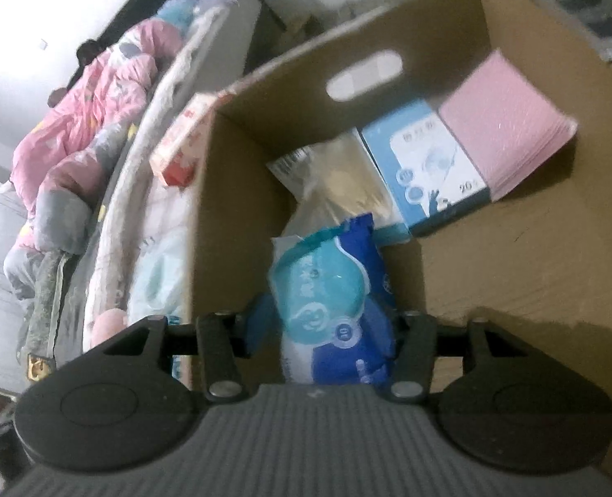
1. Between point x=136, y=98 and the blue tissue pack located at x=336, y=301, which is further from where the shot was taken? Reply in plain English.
Point x=136, y=98 is further away.
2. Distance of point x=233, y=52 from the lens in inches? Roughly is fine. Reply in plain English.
Roughly 38 inches.
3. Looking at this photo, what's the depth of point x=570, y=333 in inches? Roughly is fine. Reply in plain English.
Somewhere near 6 inches.
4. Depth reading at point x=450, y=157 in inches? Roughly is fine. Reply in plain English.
That's 8 inches.
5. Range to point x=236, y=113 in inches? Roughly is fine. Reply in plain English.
I'd estimate 11 inches.
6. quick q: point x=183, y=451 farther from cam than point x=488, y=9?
No.
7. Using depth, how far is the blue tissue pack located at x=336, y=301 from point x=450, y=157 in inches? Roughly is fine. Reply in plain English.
They're about 6 inches apart.
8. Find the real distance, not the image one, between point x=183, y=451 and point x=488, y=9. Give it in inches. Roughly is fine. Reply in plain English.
Around 12 inches.
